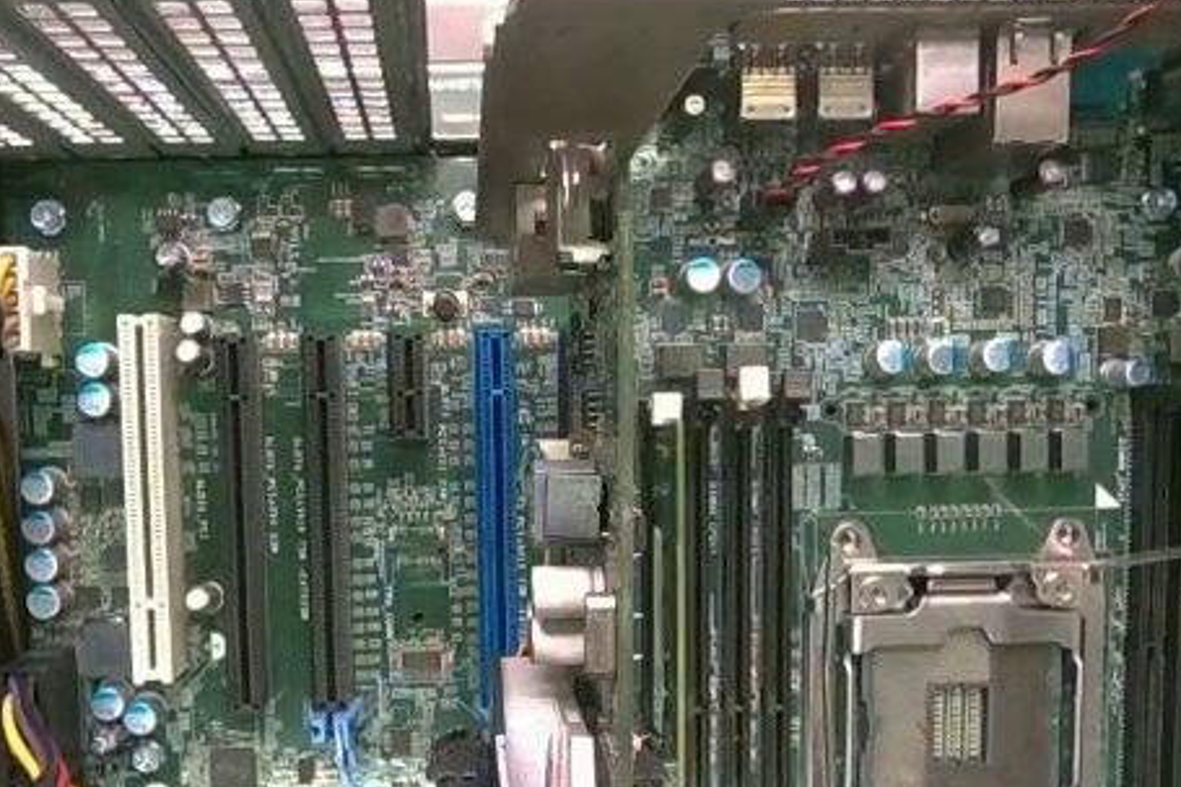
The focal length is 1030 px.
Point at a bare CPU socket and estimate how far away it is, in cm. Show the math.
Position in the image: (956, 710)
Opposite edges: (811, 711), (1102, 716)
Size in the image = √((1102 - 811)² + (716 - 711)²) = 291 px
Actual size ≈ 7.5 cm
Depth = focal length × actual size / size in the image = 1030 × 7.5 / 291 = 26.5 cm
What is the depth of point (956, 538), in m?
0.25
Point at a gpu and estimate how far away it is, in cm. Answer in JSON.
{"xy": [548, 780], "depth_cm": 12.3}
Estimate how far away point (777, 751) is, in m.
0.25
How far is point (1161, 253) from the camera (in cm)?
25.1
